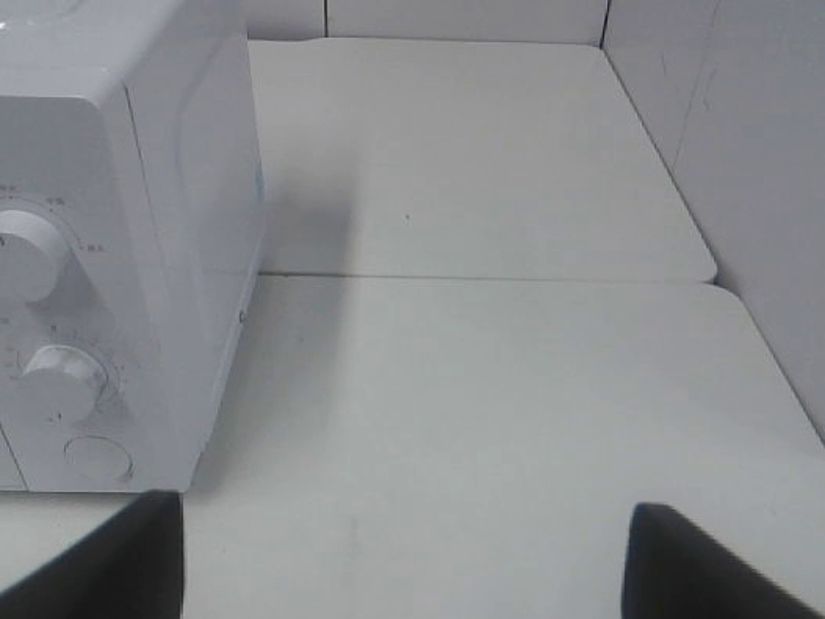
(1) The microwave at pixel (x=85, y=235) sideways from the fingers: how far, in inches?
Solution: Should be 5.5 in to the left.
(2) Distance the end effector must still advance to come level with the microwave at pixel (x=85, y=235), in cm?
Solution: The microwave at pixel (x=85, y=235): 24.2 cm.
